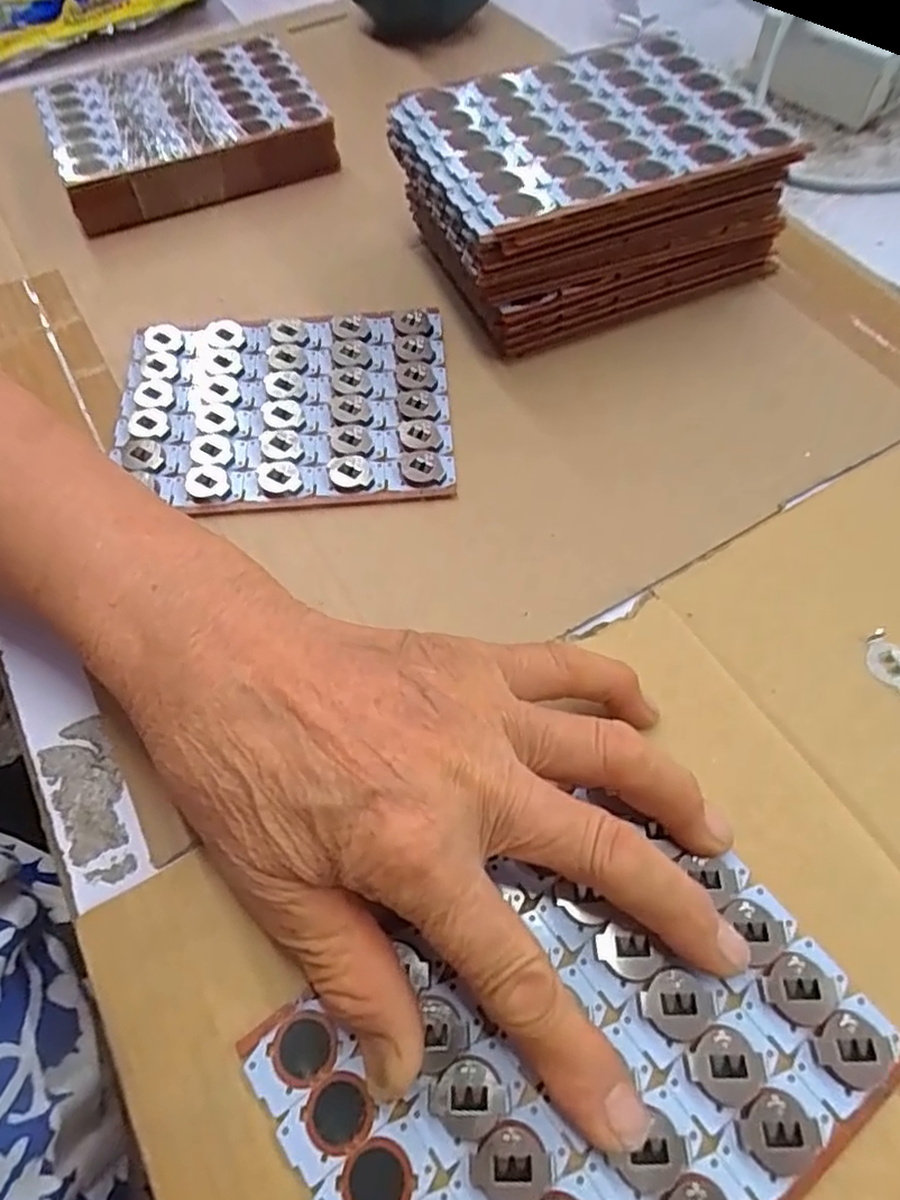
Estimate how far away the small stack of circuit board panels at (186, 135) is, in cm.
39.9
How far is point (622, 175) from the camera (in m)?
0.29
